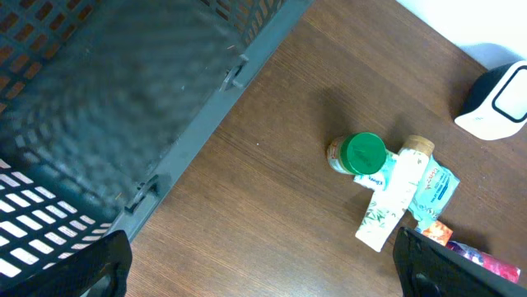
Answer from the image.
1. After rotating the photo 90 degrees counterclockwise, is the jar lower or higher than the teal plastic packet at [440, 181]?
lower
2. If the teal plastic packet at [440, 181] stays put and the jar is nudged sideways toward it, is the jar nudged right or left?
right
